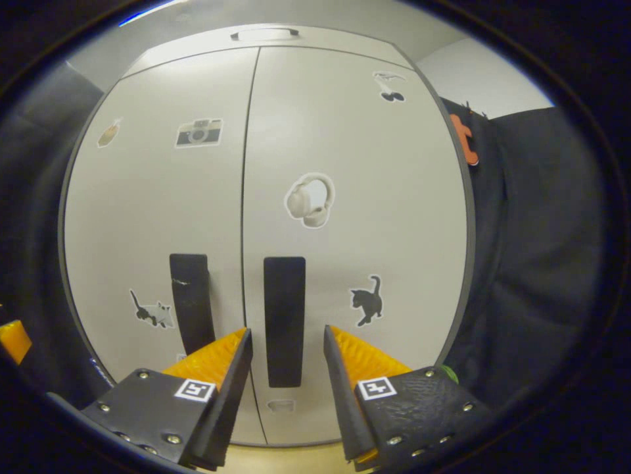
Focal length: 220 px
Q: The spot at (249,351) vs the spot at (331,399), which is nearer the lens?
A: the spot at (249,351)
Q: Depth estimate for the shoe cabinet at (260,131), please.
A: 15.8 cm
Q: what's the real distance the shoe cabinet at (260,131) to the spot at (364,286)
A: 17.4 cm
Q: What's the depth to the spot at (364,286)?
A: 17.4 cm
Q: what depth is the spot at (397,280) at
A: 18.0 cm
